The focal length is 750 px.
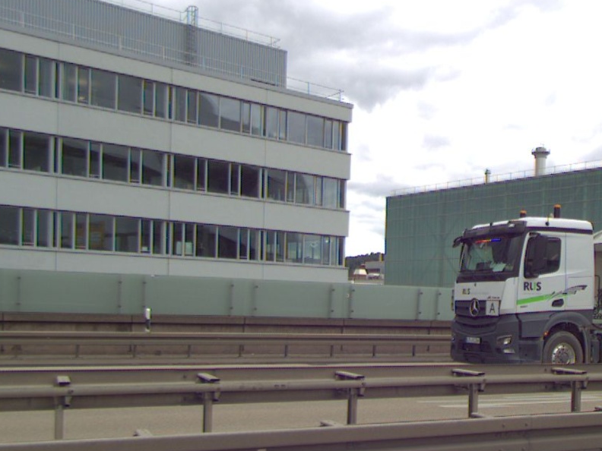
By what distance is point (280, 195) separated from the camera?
4795 centimetres

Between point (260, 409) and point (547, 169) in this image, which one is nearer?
point (260, 409)

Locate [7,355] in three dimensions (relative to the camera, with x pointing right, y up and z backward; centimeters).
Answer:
(-655, -286, -1766)

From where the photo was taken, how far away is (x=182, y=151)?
147ft

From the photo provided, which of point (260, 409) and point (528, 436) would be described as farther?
point (260, 409)

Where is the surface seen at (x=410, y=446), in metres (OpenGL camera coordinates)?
(0.79, -1.53, -5.22)

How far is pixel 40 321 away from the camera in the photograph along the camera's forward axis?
63.8ft

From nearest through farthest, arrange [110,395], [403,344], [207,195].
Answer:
[110,395] → [403,344] → [207,195]

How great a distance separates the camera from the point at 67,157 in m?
49.1

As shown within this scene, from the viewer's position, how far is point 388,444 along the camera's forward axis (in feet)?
16.9

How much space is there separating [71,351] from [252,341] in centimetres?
487

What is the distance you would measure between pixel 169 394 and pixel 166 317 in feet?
46.4

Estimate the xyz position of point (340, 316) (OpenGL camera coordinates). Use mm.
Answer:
(1195, -2611, -22126)

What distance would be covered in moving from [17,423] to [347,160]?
143ft

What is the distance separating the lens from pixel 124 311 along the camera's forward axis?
787 inches

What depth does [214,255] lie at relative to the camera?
4511 centimetres

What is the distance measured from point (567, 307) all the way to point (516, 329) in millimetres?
1203

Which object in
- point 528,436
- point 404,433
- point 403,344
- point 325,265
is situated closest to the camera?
point 404,433

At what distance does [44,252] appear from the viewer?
4024 centimetres

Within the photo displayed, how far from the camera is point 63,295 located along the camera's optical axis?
19672mm

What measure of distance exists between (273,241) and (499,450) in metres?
42.2

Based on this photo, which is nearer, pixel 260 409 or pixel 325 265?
pixel 260 409

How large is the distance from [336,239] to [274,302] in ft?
94.0
